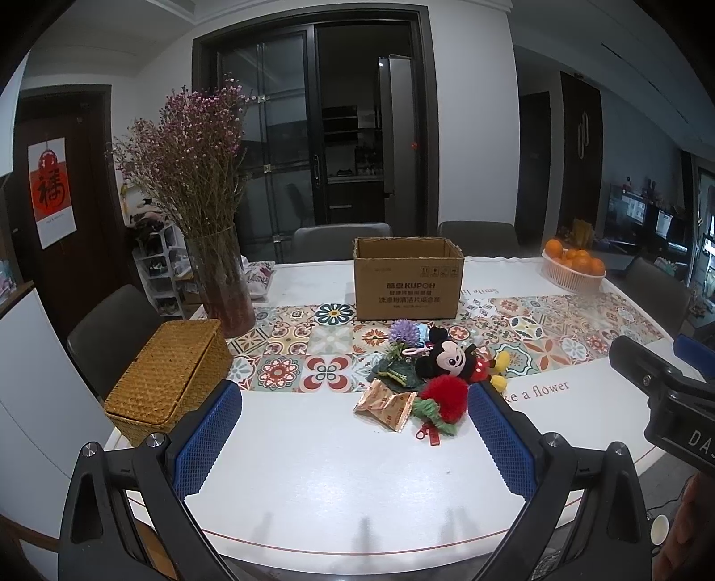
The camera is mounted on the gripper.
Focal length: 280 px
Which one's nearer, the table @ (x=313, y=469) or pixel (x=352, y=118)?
the table @ (x=313, y=469)
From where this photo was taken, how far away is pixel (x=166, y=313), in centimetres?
approx. 177.0 cm
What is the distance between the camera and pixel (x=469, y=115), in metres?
approx. 1.306 m
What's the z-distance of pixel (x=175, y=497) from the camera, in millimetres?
approx. 46 mm
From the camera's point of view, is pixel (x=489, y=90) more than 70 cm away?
yes
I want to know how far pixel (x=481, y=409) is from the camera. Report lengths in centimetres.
approx. 9.8 cm
